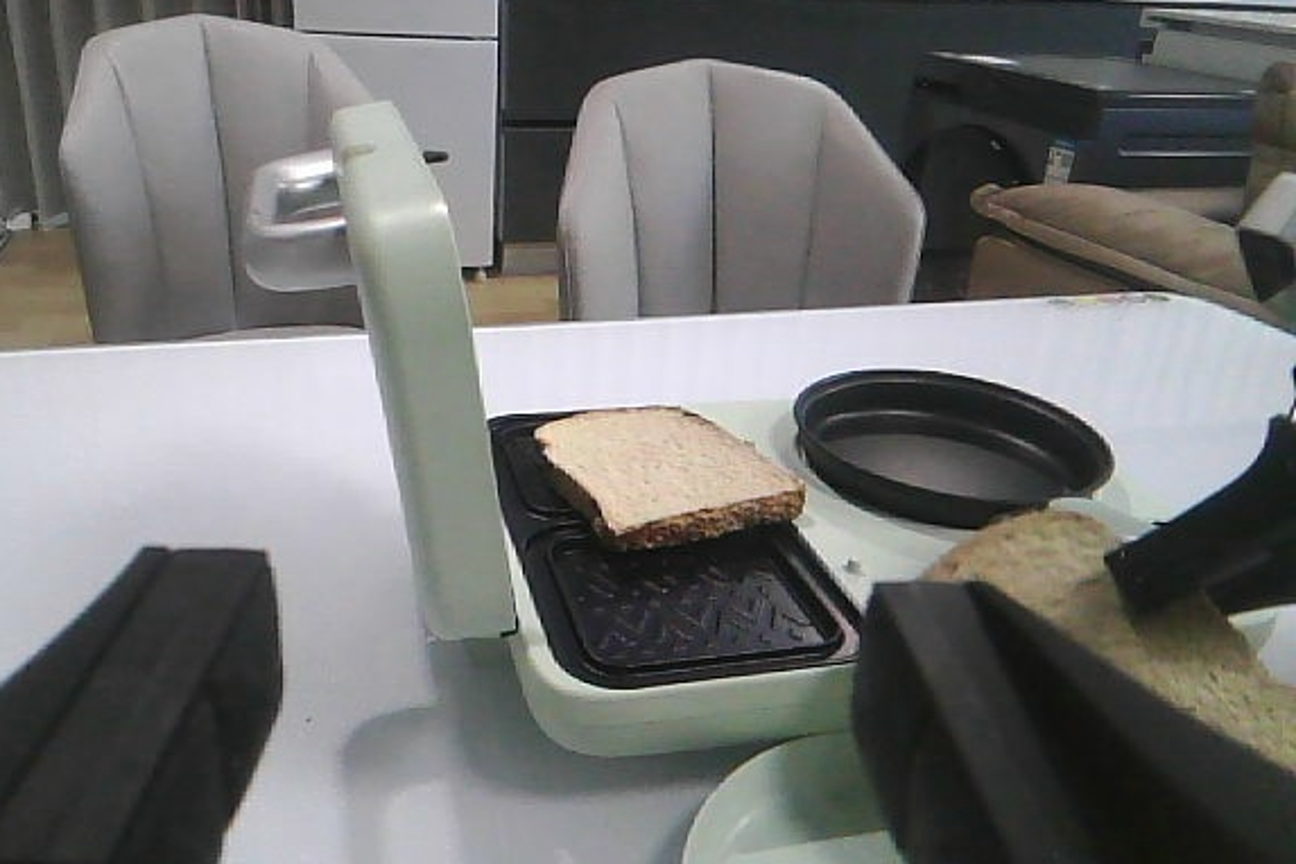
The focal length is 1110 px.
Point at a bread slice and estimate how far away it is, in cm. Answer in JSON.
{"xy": [654, 476], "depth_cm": 54.9}
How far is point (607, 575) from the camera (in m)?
0.495
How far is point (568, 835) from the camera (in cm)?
42.7
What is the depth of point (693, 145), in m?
1.454
